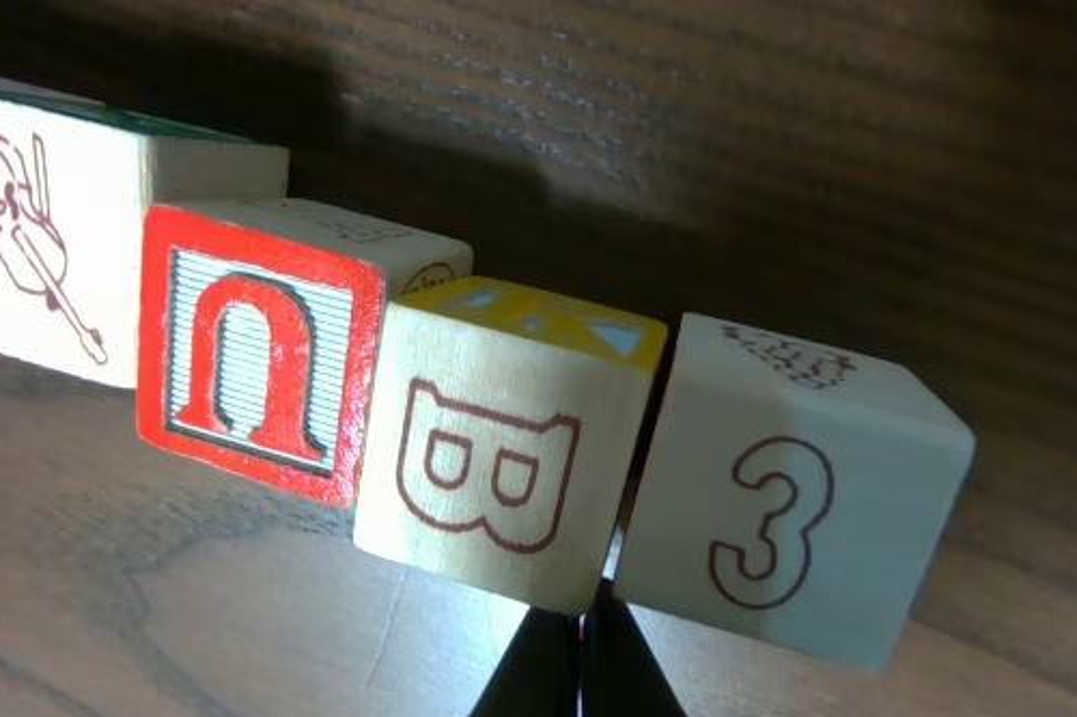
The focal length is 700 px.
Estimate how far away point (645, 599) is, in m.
0.08
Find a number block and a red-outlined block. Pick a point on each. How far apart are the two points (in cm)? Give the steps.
Number block: at (813, 453), depth ≈ 7.0 cm
Red-outlined block: at (261, 304), depth ≈ 7.7 cm
Gap across the image ≈ 6.1 cm
Depth gap = 7.7 − 7.0 = 0.7 cm
Straight-line distance = √(gap across the image² + depth gap²) = √(6.1² + 0.7²) = 6.1 cm
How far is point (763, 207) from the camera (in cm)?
9.2
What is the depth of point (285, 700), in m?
0.13
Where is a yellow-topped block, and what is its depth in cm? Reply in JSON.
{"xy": [597, 336], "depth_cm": 7.8}
